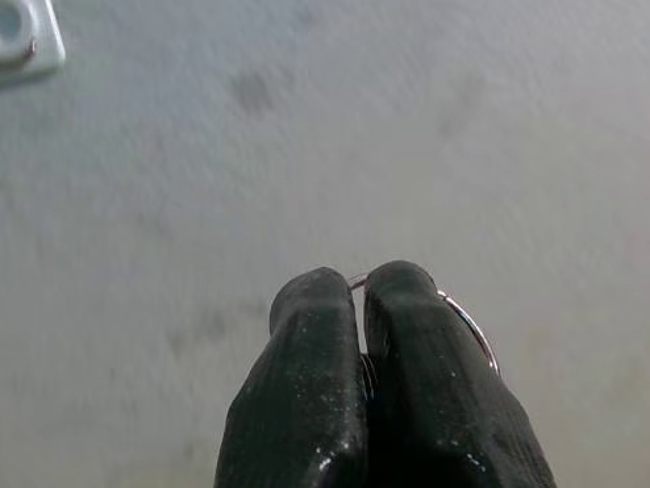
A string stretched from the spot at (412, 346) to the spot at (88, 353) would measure 230 mm.
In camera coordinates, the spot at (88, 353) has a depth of 255 mm.
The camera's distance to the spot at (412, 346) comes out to 68 mm.
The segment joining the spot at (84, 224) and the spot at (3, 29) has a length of 93 mm.
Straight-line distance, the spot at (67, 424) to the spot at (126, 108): 157 mm.
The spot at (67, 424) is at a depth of 255 mm.
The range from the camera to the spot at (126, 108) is 251 mm.
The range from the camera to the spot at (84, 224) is 251 mm.
